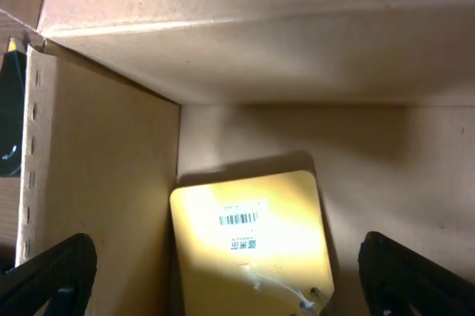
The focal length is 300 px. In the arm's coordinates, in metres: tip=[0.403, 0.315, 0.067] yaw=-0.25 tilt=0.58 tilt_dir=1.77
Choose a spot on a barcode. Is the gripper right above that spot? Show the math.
Barcode: pixel (238, 219)
Spot straight below the gripper: (256, 226)
Error right in the image ≈ -0.009 m
Error up in the image ≈ 0.003 m
Image right, in the arm's axes = (cos(yaw), sin(yaw)) = (cos(-0.25), sin(-0.25)) = (0.969, -0.247)
Image up, in the arm's axes = (-sin(yaw), cos(yaw)) = (0.247, 0.969)
Move = error right × image right + error up × image up = -0.009 × (0.969, -0.247) + 0.003 × (0.247, 0.969) = (-0.008, 0.005) m
New position = tip + move = (0.403, 0.315) + (-0.008, 0.005) = (0.395, 0.320) m
Distance to move = √((-0.008)² + 0.005²) = 0.009 m
Lined up (within 0.02 m)? 0.009 < 0.02, so yes
